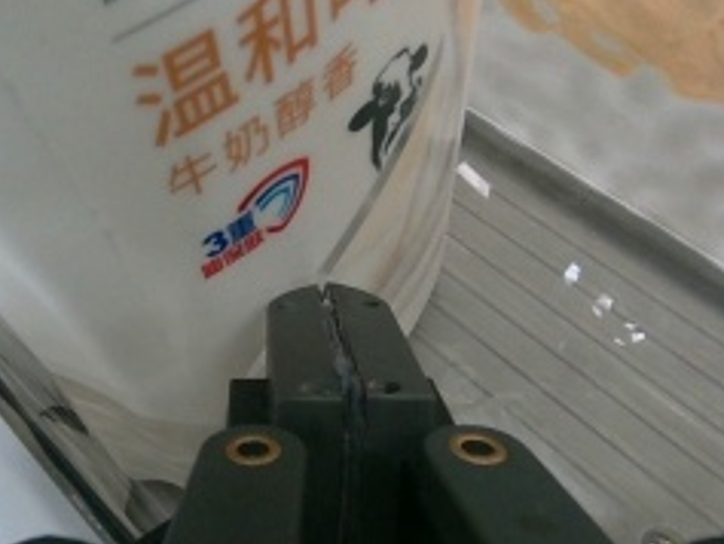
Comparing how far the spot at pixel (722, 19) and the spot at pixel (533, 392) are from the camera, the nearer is the spot at pixel (722, 19).
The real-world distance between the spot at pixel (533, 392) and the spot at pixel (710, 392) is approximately 4 cm.
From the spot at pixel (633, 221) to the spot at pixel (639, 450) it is 7 cm.
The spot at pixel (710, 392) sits 17 cm from the camera.
